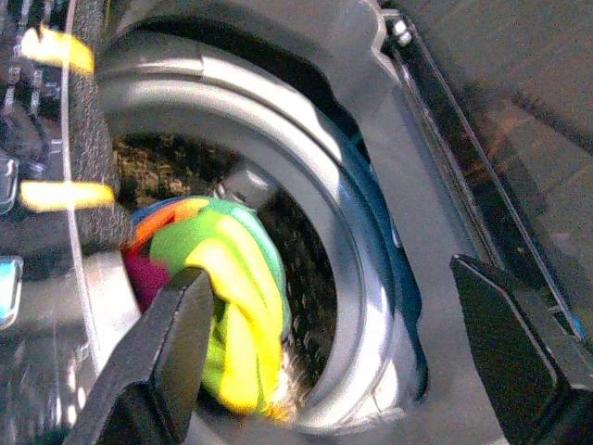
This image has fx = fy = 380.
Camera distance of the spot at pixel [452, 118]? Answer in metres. 0.367 m
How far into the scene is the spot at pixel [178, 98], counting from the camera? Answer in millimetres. 415 mm
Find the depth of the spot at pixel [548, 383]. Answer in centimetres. 7.0 cm
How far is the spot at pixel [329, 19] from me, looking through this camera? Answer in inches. 15.5 in
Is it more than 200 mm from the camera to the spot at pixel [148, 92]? yep
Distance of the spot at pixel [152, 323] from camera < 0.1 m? yep
